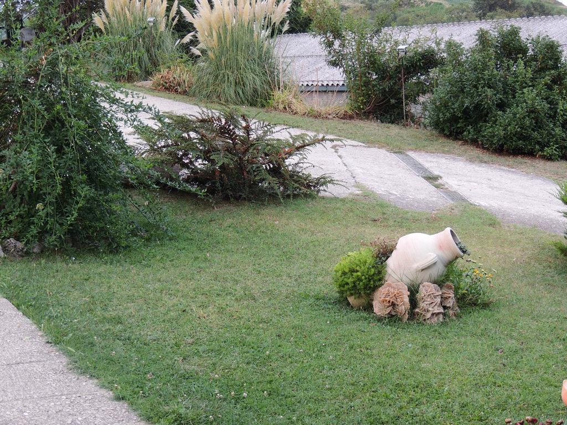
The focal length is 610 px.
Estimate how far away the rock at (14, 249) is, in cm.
518.0
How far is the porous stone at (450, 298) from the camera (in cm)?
436.7
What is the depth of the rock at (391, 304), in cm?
427.3
